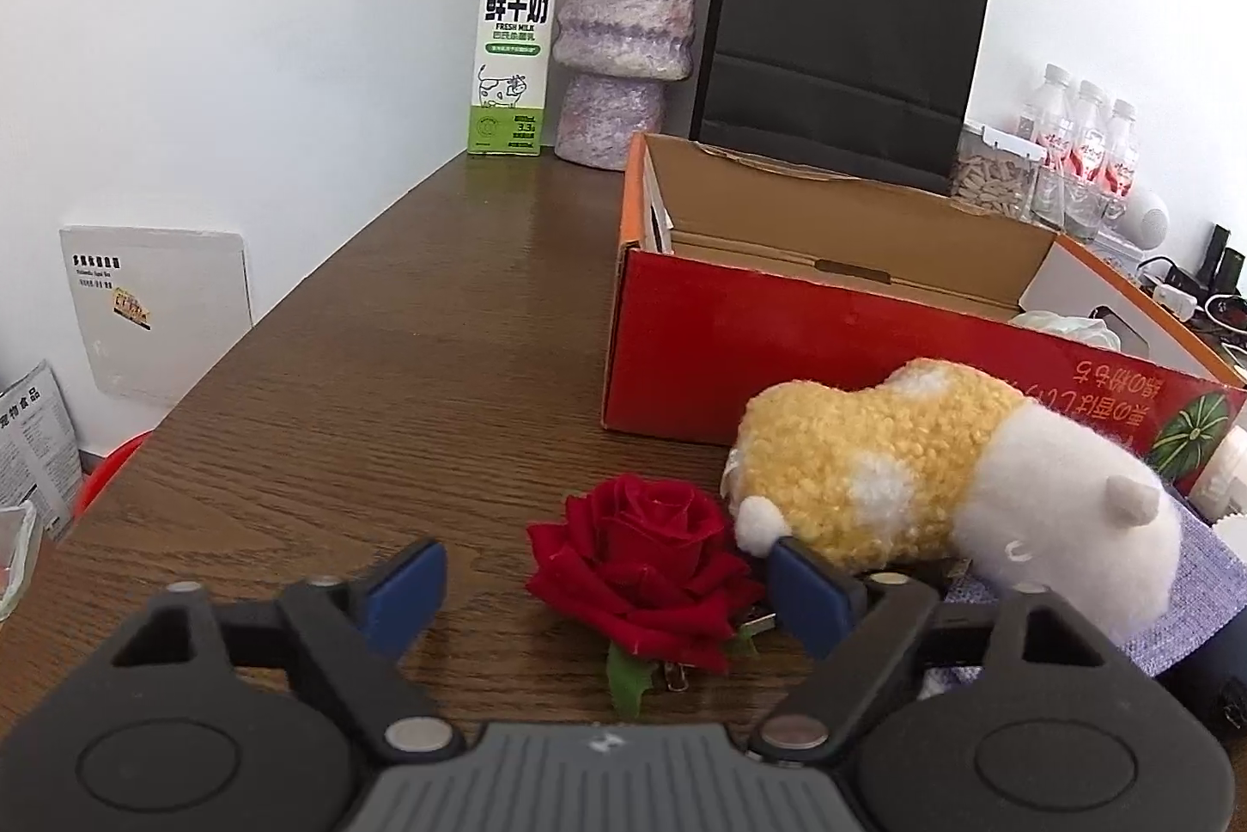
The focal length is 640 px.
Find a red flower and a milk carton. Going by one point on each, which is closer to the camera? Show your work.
Red flower: at (640, 559), depth ≈ 14.1 cm
Milk carton: at (507, 82), depth ≈ 56.3 cm
Compare the depths: 14.1 < 56.3
Closer to the camera: red flower
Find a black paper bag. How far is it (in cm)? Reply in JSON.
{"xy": [845, 1], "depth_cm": 48.5}
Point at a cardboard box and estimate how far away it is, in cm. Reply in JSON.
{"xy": [821, 241], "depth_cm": 41.8}
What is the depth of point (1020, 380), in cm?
21.1
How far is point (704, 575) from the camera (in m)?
0.145
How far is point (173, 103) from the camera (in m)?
0.662
